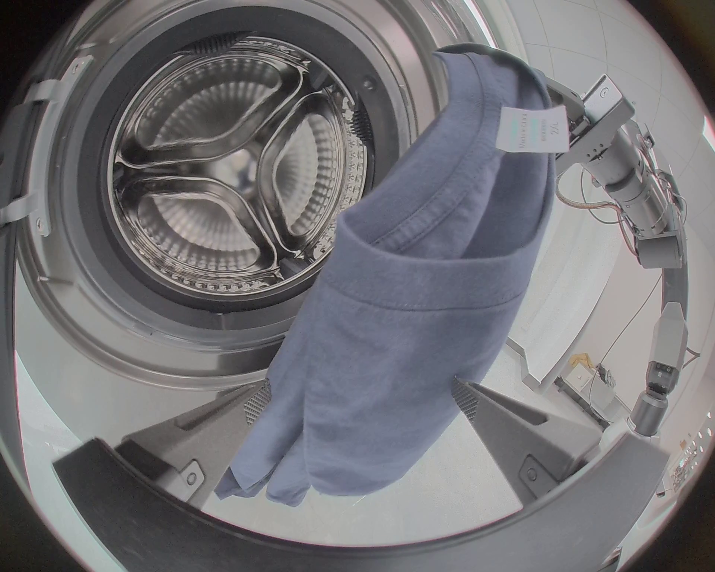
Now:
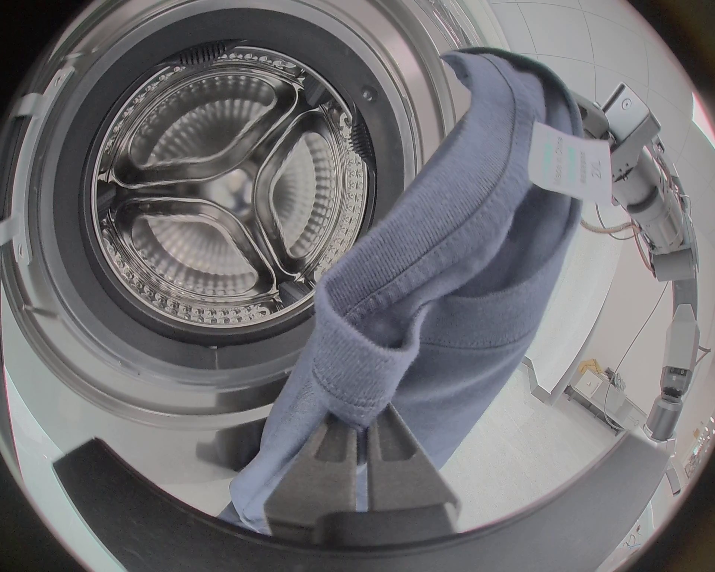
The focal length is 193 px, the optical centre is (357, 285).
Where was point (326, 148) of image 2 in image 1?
[328, 129]
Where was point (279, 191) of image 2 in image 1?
[282, 171]
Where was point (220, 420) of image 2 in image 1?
[221, 381]
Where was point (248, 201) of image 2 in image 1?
[252, 180]
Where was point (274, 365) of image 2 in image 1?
[275, 328]
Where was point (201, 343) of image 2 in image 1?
[208, 309]
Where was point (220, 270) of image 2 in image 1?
[222, 247]
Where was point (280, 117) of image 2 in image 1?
[284, 99]
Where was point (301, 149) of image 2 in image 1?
[304, 130]
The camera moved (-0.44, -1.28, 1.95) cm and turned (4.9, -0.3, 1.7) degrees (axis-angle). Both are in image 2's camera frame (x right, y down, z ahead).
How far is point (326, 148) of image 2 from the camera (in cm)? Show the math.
Same point in image 1: (328, 129)
Lens distortion: too large to triangulate
Depth by eye ≈ 39.0 cm
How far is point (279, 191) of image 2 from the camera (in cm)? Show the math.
Same point in image 1: (282, 171)
Lens distortion: too large to triangulate
Depth by eye ≈ 35.6 cm
